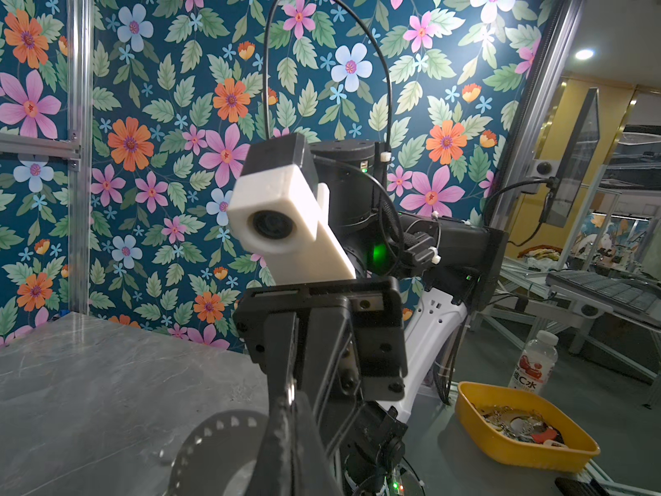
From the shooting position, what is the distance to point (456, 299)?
0.46m

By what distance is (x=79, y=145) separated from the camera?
2.009 feet

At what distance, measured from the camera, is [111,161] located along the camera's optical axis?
2.123 ft

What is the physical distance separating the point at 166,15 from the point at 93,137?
1.078 feet

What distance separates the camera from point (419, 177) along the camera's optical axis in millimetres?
695

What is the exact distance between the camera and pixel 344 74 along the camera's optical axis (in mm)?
636

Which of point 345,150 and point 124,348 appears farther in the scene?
point 124,348

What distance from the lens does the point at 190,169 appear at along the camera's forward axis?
66.2 centimetres

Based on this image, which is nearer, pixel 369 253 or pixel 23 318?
pixel 369 253

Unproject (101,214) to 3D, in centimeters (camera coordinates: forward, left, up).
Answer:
(67.2, 61.9, 8.4)

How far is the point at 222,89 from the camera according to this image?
0.63m

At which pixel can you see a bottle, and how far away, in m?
(535,365), 0.801 m

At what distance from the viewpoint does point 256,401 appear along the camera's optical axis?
0.57m

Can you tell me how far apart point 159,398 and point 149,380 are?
58mm

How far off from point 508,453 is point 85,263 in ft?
3.55

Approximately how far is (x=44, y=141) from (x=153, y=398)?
1.848ft

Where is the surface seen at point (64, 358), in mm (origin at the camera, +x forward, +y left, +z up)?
(515, 567, -219)

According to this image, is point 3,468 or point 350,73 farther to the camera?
point 350,73
